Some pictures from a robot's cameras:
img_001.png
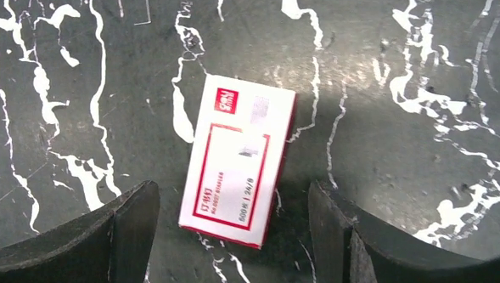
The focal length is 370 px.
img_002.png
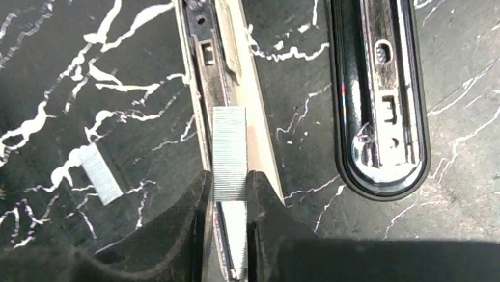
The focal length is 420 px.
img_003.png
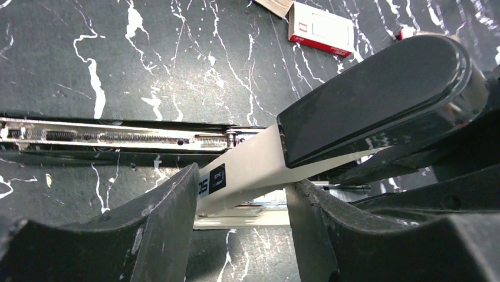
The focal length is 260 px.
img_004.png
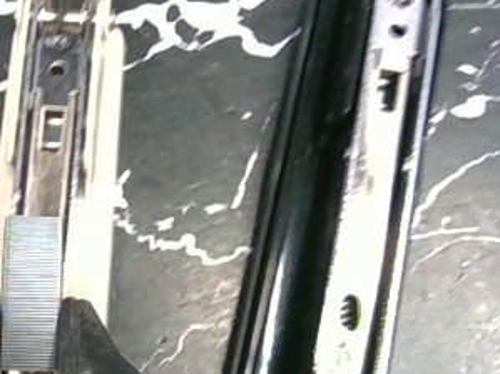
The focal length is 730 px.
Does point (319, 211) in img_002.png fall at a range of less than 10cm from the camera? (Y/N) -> N
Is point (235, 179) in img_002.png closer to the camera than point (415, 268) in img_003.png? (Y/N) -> N
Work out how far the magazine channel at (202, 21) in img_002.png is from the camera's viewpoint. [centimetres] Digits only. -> 18.9
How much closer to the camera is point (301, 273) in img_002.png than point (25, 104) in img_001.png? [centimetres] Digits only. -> 15.1
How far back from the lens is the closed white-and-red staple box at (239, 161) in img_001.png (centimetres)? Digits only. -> 16.0
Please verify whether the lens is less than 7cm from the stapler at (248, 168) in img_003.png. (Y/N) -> N
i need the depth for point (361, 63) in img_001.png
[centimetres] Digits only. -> 15.8
